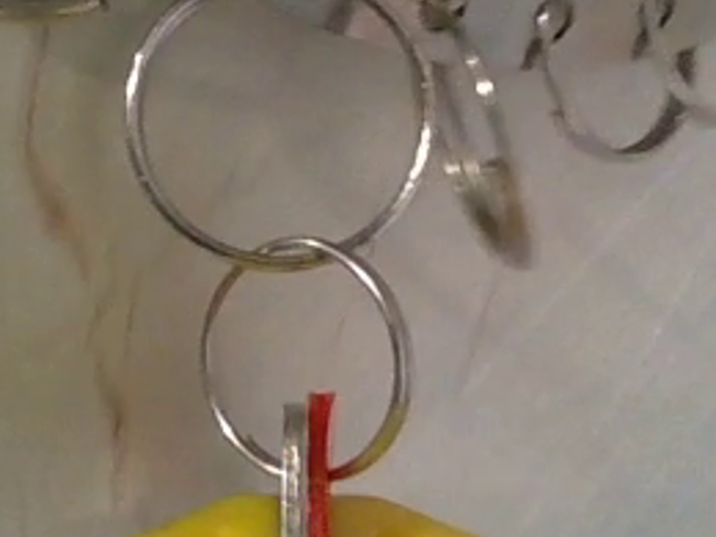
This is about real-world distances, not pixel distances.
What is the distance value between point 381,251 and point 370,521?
1.13 inches

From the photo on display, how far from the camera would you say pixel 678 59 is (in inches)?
4.40

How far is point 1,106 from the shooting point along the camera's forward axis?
80 millimetres

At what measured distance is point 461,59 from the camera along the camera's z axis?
0.315 ft

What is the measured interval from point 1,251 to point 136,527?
37 millimetres

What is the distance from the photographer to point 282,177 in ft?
0.315

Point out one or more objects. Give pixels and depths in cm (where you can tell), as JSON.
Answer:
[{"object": "red key", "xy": [318, 516], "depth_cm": 7.9}, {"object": "larger ring", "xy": [279, 128]}, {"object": "small ring", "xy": [301, 362]}]

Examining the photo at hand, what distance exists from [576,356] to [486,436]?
1.4cm

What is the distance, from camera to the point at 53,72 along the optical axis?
0.263ft

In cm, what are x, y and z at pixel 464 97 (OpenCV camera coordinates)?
(1.0, -1.6, 10.1)

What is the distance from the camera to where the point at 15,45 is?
7.8 cm

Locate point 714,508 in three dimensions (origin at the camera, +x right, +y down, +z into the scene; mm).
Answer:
(52, 35, 167)

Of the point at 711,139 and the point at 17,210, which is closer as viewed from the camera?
the point at 17,210

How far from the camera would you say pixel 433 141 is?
102 millimetres

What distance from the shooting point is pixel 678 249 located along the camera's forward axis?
130mm

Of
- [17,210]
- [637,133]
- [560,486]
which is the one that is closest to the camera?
[17,210]

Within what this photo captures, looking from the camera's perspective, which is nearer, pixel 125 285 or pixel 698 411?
pixel 125 285

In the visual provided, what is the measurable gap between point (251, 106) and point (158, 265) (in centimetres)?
1.7
